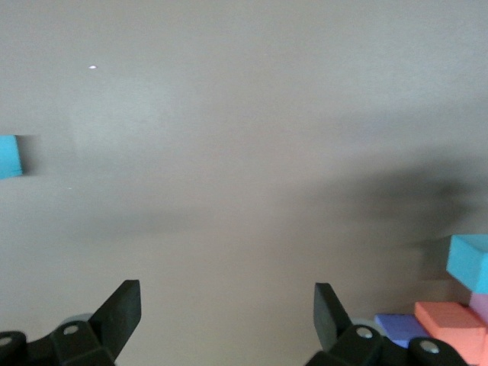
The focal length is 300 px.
From the fingertips, the distance to the light blue block at (x=468, y=251) comes to 391 mm.
